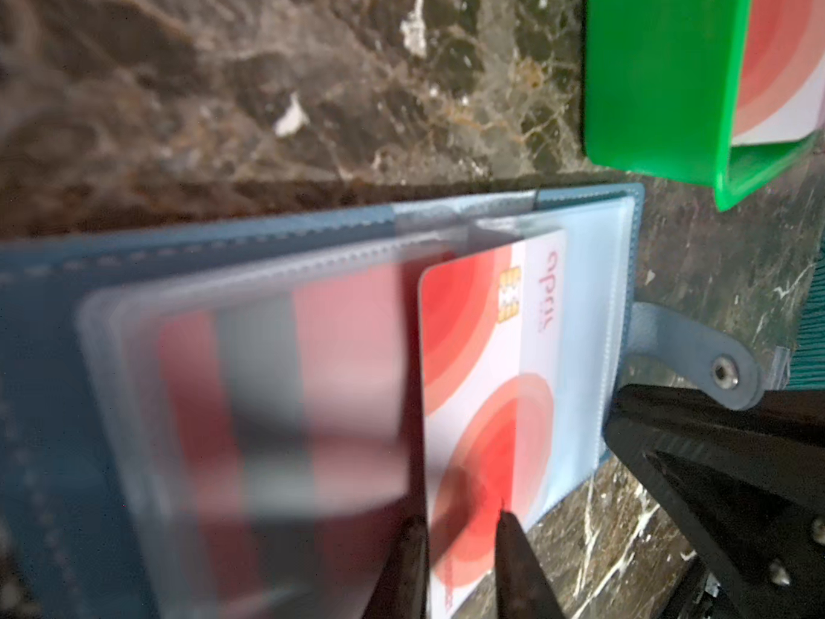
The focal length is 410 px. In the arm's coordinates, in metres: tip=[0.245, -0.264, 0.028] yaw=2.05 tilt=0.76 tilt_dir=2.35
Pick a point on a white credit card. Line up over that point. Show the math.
White credit card: pixel (490, 381)
Going straight down, the gripper lands at: (444, 522)
Gap right in the picture ~ 0.015 m
Gap up in the picture ~ 0.031 m
Picture right, in the arm's axes = (cos(yaw), sin(yaw)) = (cos(2.05), sin(2.05)) = (-0.461, 0.887)
Picture up, in the arm's axes = (-sin(yaw), cos(yaw)) = (-0.887, -0.461)
Move = gap right * picture right + gap up * picture up = 0.015 * (-0.461, 0.887) + 0.031 * (-0.887, -0.461) = (-0.034, -0.001) m
New position = tip + move = (0.245, -0.264) + (-0.034, -0.001) = (0.211, -0.265) m
Distance to move = sqrt((-0.034)**2 + (-0.001)**2) = 0.034 m
Lined up before moving (within 0.02 m)? 0.034 >= 0.02, so no
